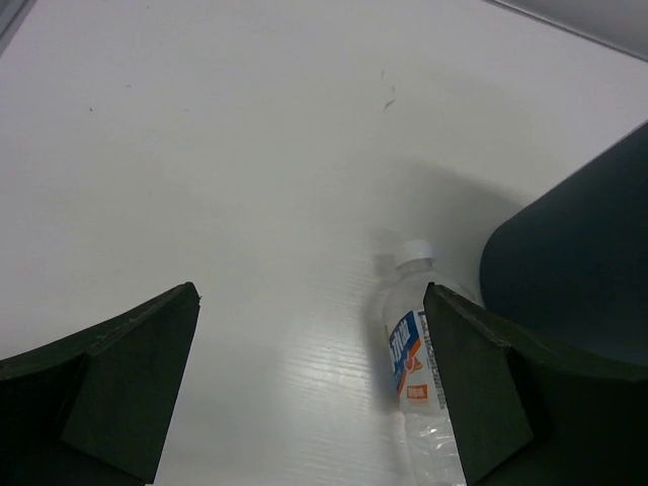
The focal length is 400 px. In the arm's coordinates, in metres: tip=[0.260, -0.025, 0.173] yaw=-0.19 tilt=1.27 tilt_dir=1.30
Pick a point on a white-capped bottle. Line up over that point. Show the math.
White-capped bottle: at (428, 429)
Going straight down, the gripper lands at: (262, 351)
Gap right in the image ≈ 0.114 m
Gap up in the image ≈ -0.056 m
Image right, in the arm's axes = (cos(yaw), sin(yaw)) = (cos(-0.19), sin(-0.19)) = (0.982, -0.189)
Image up, in the arm's axes = (-sin(yaw), cos(yaw)) = (0.189, 0.982)
Move = gap right × image right + gap up × image up = 0.114 × (0.982, -0.189) + (-0.056) × (0.189, 0.982) = (0.101, -0.077) m
New position = tip + move = (0.260, -0.025) + (0.101, -0.077) = (0.361, -0.102) m
Distance to move = √(0.101² + (-0.077)²) = 0.127 m
Lined up to begin with (within 0.02 m)? 0.127 ≥ 0.02, so no
